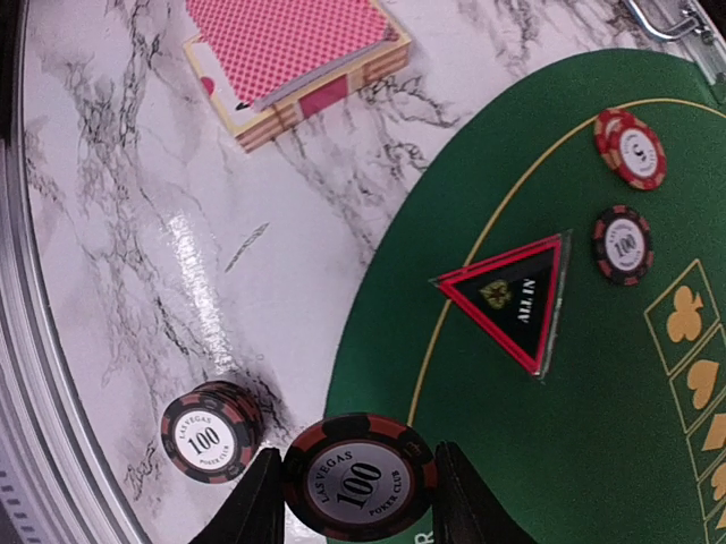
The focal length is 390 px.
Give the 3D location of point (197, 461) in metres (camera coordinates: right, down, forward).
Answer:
(-0.062, 0.077, 0.135)

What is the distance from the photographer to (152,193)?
0.560 feet

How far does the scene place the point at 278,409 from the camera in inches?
6.46

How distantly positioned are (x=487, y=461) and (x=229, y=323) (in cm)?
13.4

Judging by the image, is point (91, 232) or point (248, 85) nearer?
point (248, 85)

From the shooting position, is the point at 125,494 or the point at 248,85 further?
the point at 125,494

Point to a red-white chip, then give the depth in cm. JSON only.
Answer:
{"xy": [630, 149], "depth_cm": 16.1}

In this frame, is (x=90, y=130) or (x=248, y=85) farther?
(x=90, y=130)

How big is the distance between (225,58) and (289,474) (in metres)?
0.150

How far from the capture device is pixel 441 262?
0.165m

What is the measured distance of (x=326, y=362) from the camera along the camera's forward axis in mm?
165

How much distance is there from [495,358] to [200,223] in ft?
0.479

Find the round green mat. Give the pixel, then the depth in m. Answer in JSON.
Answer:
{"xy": [590, 455], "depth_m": 0.158}

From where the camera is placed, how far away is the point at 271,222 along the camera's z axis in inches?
6.65

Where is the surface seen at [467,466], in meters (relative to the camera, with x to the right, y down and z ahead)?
(0.026, 0.044, 0.078)

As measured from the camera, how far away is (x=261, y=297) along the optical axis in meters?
0.167

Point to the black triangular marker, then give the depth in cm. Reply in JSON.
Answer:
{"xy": [511, 297], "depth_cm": 15.9}

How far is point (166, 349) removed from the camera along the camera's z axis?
0.546 ft

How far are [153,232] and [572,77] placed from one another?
0.229 meters

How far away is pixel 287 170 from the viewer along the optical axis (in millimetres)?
170

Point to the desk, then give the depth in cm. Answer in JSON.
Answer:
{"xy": [126, 227], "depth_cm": 17.0}
